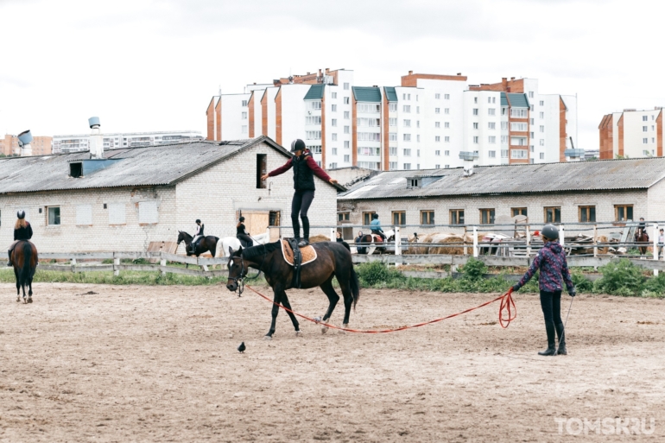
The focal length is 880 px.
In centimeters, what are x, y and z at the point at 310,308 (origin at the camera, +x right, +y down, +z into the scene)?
(-46, 184, 1855)

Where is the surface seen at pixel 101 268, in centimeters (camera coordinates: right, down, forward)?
(-774, 156, 2948)

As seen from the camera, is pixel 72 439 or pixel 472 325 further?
pixel 472 325

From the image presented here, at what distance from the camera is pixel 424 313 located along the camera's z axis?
695 inches

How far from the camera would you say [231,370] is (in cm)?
1055

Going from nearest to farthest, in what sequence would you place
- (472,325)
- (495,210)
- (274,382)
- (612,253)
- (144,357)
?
(274,382), (144,357), (472,325), (612,253), (495,210)

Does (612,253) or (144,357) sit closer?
(144,357)

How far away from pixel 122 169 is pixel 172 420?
119 feet

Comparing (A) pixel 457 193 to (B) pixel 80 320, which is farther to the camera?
(A) pixel 457 193

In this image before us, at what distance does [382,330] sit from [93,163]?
32441 mm

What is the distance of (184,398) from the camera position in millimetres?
8844

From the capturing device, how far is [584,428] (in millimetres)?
7293

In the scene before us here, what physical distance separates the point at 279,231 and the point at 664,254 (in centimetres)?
1337

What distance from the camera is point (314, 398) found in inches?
346

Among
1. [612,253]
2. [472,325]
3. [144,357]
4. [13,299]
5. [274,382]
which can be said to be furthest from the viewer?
[612,253]

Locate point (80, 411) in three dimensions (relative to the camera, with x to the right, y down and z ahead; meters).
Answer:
(-2.37, 1.79, 8.28)

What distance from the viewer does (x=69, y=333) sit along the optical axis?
47.9 ft

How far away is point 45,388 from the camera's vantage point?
372 inches

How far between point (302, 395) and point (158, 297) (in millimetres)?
13826

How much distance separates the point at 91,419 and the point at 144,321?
8.67m

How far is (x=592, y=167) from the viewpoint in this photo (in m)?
42.4

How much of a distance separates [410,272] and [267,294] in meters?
4.18

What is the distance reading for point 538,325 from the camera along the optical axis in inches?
598
